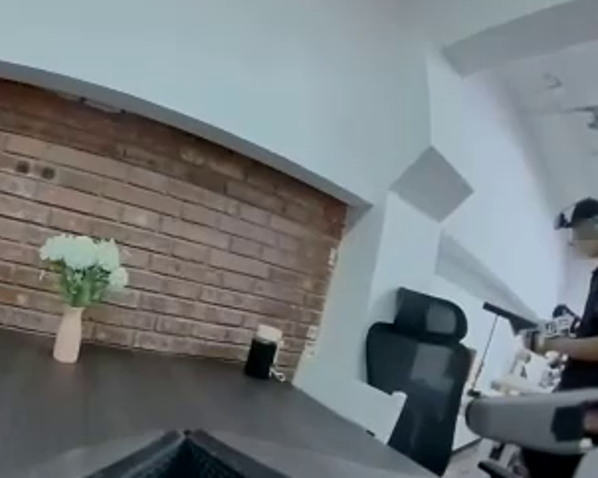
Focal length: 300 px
Is the surface at x=153, y=175 nearer the camera than the surface at x=48, y=338, or is it the reverse? Answer: surface at x=48, y=338
Find the depth of the surface at x=442, y=308. I need it in mm. Answer: 1192
How far from the surface at x=159, y=425 is the surface at x=48, y=338? I need it in mm. Answer: 445
Which one is more in the foreground, the surface at x=159, y=425 or the surface at x=175, y=302? Answer: surface at x=159, y=425
Please tell me the depth of the surface at x=298, y=342 as seen from the camera. I need it in mm. Answer: 1129
